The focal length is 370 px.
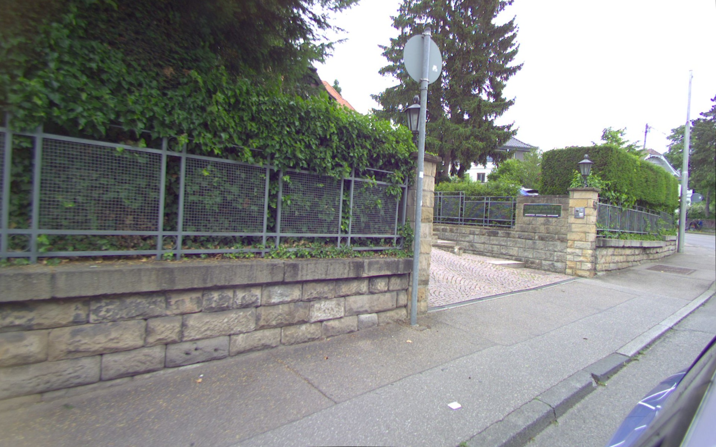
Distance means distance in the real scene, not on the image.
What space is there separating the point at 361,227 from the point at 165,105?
8.11 ft

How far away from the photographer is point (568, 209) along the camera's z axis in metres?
9.38

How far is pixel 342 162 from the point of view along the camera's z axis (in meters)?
4.18

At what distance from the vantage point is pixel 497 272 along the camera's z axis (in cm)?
834

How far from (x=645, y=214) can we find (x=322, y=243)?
1255cm

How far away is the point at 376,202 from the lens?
4565 millimetres

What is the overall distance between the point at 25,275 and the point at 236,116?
6.26 feet

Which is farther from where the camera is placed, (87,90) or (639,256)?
(639,256)

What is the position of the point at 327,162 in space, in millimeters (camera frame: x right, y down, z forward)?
(-277, -582, 3977)

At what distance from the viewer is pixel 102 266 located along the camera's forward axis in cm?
267

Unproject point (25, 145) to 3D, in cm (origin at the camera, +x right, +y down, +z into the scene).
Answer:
(-226, -49, 256)

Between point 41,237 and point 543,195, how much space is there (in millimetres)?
10261

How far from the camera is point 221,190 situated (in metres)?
3.45

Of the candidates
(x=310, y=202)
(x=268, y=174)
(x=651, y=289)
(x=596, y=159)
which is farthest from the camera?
(x=596, y=159)

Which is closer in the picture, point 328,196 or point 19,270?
point 19,270

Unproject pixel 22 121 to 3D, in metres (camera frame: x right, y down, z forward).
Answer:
(-2.20, -0.63, 2.46)

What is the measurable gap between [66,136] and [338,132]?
2448 millimetres

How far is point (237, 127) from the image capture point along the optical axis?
11.2ft

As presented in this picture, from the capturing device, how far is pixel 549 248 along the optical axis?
31.9 feet

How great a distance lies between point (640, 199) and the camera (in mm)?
11578

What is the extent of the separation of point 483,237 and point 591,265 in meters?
2.96

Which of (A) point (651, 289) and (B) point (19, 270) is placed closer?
(B) point (19, 270)

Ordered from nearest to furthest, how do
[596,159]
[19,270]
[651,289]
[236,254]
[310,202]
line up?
[19,270]
[236,254]
[310,202]
[651,289]
[596,159]
